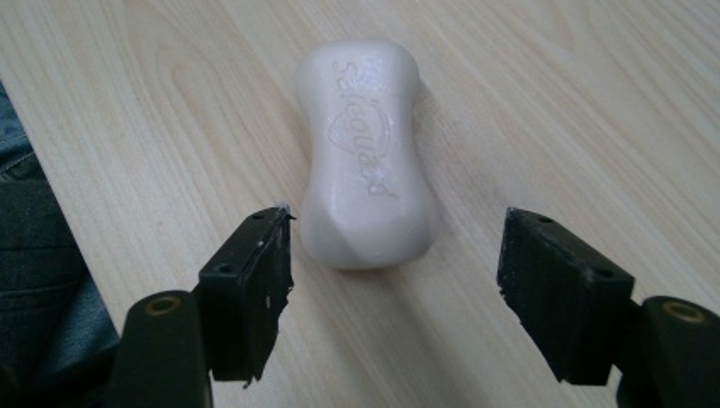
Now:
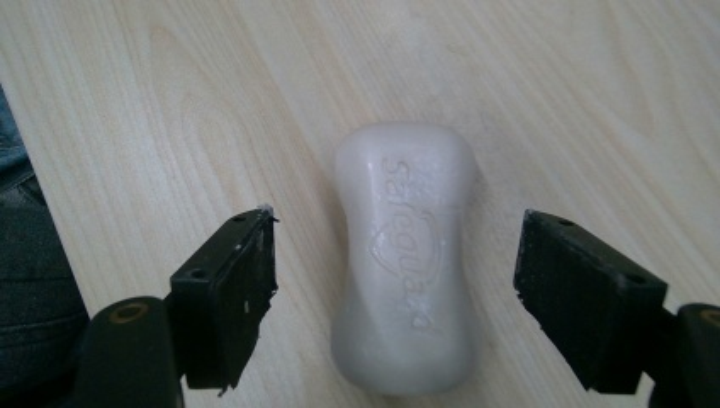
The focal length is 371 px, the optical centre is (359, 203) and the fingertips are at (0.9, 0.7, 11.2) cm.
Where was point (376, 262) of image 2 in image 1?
[334, 145]
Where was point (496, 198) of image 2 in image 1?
[444, 109]
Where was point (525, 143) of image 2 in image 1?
[465, 63]
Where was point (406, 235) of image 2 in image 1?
[358, 120]
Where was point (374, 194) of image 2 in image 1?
[328, 90]
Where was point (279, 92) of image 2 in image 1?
[243, 38]
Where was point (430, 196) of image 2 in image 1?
[377, 87]
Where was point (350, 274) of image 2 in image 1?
[313, 163]
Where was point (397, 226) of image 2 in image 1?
[350, 113]
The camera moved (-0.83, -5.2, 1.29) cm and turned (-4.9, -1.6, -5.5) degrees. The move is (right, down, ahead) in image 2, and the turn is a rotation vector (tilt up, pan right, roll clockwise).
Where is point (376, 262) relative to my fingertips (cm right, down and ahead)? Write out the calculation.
Same point in image 1: (334, 145)
Lens distortion: small
Corrected for the turn = (334, 145) rotated by (4.9, 1.6, 5.5) degrees = (351, 110)
Disparity in y = 110 − 262 = -152 px
Pixels from centre = 110 − 203 = -93 px
Depth = (focal length × move down − pixels from centre × move ahead) / disparity = (371 × (-5.2) − (-93) × 1.29) / (-152) = (-1929.2 − (-119.97)) / (-152) = -1809.23 / (-152) = 11.9 cm
Right of the camera = (x − centre x) × depth / focal length = (376 − 359) × 11.9 / 371 = 0.5 cm
Down from the camera = (y − centre y) × depth / focal length = (262 − 203) × 11.9 / 371 = 1.9 cm
Offset = (right, down, depth) − fingertips = (0.5, 1.9, 11.9) − (0.9, 0.7, 11.2) = (-0.4, 1.2, 0.7) cm
Would closing now pinch that exact spot? maybe
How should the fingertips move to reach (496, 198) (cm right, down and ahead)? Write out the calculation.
Same point in image 1: (444, 109)
Lens distortion: small
Corrected for the turn = (444, 109) rotated by (4.9, 1.6, 5.5) degrees = (468, 83)
Disparity in y = 83 − 198 = -115 px
Pixels from centre = 83 − 203 = -120 px
Depth = (focal length × move down − pixels from centre × move ahead) / disparity = (371 × (-5.2) − (-120) × 1.29) / (-115) = (-1929.2 − (-154.8)) / (-115) = -1774.4 / (-115) = 15.4 cm
Right of the camera = (x − centre x) × depth / focal length = (496 − 359) × 15.4 / 371 = 5.7 cm
Down from the camera = (y − centre y) × depth / focal length = (198 − 203) × 15.4 / 371 = -0.2 cm
Offset = (right, down, depth) − fingertips = (5.7, -0.2, 15.4) − (0.9, 0.7, 11.2) = (4.8, -0.9, 4.2) cm
Would closing now pinch that exact spot? no
